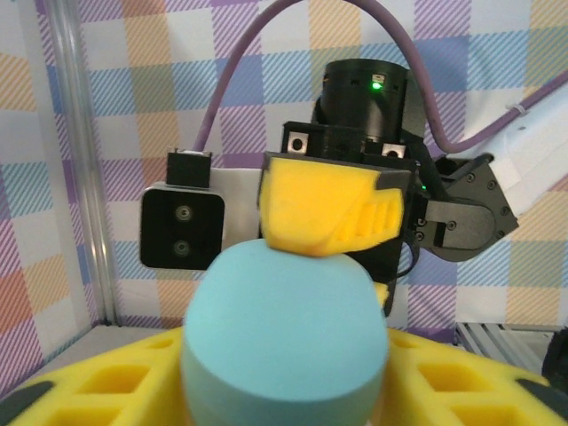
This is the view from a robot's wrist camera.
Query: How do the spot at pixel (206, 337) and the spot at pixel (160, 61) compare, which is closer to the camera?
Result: The spot at pixel (206, 337)
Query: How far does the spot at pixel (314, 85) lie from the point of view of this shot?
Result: Around 630mm
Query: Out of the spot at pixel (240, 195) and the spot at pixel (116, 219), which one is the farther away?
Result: The spot at pixel (116, 219)
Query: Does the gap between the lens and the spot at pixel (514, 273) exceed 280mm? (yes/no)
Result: Yes
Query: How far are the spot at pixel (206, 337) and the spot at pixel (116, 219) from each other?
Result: Around 766mm
